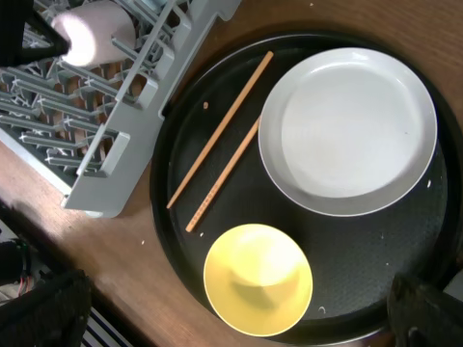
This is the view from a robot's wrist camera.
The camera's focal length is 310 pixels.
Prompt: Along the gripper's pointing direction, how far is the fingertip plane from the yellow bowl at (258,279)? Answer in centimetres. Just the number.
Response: 22

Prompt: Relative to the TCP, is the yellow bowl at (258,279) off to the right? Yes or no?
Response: yes

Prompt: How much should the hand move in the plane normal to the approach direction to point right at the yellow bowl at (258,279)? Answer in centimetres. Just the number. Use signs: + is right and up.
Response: [2, -20]

